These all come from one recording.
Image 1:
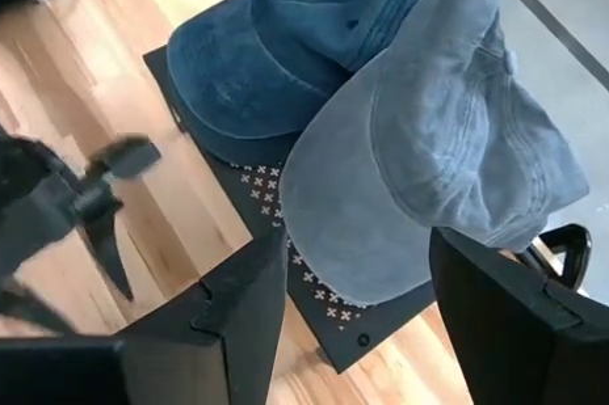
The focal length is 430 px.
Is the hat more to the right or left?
Right.
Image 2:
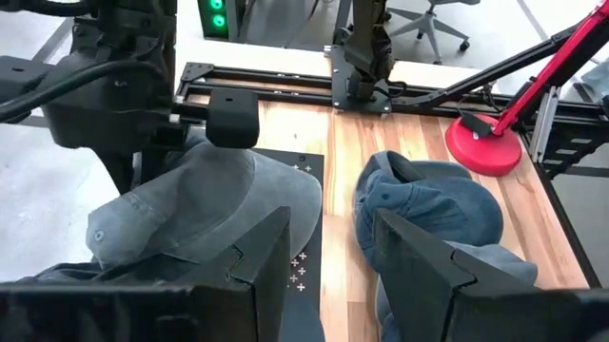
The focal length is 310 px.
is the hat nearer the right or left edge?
Left.
